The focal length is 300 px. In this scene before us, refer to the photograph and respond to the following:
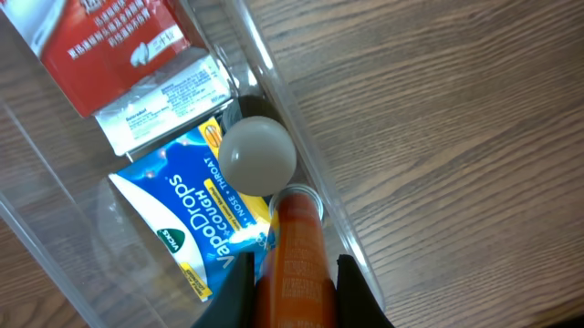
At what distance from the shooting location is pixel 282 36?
0.684ft

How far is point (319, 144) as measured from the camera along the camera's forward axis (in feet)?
0.75

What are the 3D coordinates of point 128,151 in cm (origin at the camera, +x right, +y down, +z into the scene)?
(-10.0, -0.8, 17.8)

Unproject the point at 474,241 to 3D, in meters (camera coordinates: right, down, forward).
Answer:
(0.156, 0.066, 0.254)

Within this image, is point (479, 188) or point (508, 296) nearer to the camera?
point (479, 188)

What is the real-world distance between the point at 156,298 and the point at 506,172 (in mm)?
311

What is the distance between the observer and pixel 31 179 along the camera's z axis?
22.2cm

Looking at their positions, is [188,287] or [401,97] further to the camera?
[188,287]

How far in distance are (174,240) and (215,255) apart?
0.03m

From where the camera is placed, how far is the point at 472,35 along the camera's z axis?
0.705 feet

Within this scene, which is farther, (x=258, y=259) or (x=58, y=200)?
(x=58, y=200)

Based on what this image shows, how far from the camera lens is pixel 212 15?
0.665 feet

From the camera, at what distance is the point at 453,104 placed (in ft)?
0.74

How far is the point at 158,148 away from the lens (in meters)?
0.18

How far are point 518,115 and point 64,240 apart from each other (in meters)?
0.37

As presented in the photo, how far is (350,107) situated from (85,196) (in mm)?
215

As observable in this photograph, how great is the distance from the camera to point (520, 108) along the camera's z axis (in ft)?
0.75

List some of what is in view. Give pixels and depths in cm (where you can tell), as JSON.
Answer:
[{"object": "blue packet", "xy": [187, 219], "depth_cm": 19.5}, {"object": "orange tube", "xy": [294, 265]}, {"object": "clear bin", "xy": [266, 87]}, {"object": "red packet", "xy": [99, 41], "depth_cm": 13.7}]
